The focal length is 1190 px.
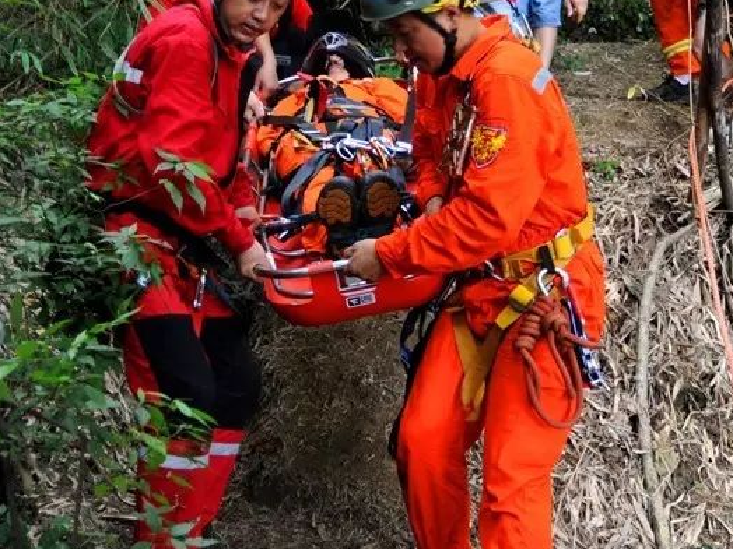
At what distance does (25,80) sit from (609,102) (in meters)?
3.24

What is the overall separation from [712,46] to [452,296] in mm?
1817

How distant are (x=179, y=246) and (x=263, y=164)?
4.21 ft

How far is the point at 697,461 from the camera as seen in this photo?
16.3 ft

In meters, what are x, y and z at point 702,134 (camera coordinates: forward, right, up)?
(5.71, 1.57, 0.66)

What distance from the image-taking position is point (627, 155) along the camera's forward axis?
5949 millimetres

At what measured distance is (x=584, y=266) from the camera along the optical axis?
12.3 feet

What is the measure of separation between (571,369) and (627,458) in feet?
4.55

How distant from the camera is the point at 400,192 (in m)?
4.32

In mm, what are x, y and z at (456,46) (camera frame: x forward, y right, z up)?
(3581, 269, 683)

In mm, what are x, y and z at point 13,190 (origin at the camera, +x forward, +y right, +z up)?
(3468, -1045, 248)

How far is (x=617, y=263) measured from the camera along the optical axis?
5.45 m

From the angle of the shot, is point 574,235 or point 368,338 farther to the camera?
point 368,338

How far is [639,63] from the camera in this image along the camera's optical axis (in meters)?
7.88

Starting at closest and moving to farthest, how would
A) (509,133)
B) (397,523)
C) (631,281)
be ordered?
(509,133)
(397,523)
(631,281)

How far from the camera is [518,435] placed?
11.5 ft

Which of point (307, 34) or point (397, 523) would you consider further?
point (307, 34)

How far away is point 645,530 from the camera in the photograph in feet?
15.3

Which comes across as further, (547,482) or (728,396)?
(728,396)

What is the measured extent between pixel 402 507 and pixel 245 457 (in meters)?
0.70

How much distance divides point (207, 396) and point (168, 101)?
2.98 ft

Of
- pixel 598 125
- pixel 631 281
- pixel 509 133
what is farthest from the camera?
pixel 598 125

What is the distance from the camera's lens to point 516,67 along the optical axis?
137 inches
